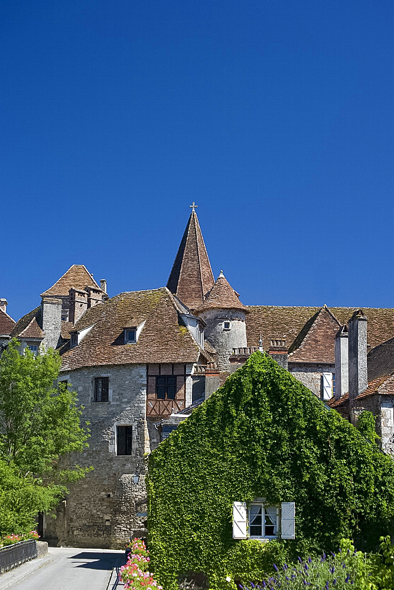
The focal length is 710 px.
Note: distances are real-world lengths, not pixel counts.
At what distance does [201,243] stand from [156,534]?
1276 inches

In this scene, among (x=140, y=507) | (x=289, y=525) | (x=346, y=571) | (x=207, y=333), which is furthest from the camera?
(x=207, y=333)

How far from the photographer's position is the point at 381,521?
14.3m

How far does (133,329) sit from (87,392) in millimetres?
3446

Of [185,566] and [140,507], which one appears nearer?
[185,566]

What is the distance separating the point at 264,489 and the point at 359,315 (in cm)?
835

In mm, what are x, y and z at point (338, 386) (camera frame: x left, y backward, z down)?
(-4761, -23797, 3065)

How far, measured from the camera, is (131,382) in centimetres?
3047

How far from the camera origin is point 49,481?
3103 cm

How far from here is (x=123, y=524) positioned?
29.0 m

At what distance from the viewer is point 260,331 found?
3912cm

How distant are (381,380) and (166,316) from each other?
14.7 metres

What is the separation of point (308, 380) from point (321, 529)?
63.7ft

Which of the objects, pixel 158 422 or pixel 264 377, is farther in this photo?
pixel 158 422

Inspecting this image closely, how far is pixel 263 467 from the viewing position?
1507 cm

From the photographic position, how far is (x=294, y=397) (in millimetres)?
15328

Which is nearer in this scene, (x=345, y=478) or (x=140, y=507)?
(x=345, y=478)

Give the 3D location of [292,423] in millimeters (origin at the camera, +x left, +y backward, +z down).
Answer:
(-2052, -15195, 2768)

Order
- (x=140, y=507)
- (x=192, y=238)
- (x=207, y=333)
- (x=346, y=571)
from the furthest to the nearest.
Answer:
(x=192, y=238) → (x=207, y=333) → (x=140, y=507) → (x=346, y=571)

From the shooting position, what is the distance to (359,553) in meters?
11.9

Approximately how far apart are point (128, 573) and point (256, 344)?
25.0 metres

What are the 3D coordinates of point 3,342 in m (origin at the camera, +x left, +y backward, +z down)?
(11.07, -40.59, 2.72)

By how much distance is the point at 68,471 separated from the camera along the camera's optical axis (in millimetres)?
29391
